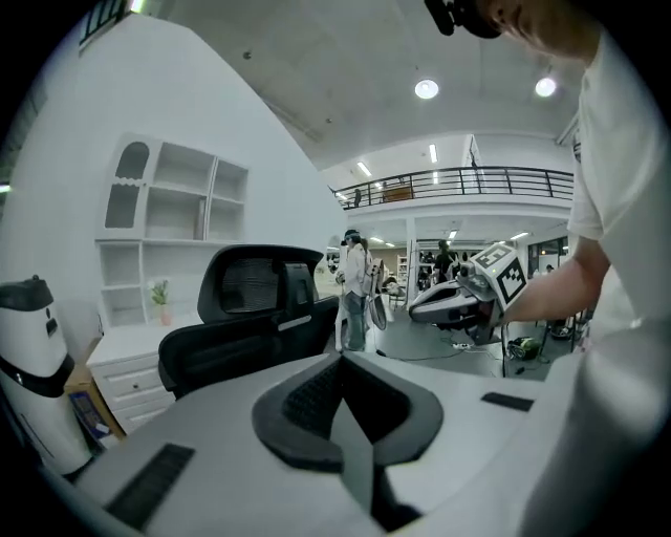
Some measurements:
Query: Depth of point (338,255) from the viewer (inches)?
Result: Roughly 100.4 inches.
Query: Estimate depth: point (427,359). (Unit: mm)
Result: About 1569 millimeters.
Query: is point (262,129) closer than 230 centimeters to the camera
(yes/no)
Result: Yes
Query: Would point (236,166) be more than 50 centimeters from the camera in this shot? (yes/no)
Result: Yes
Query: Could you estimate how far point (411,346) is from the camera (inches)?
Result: The camera is 75.5 inches from point (411,346).
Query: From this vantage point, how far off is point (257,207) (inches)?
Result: Depth: 50.2 inches.
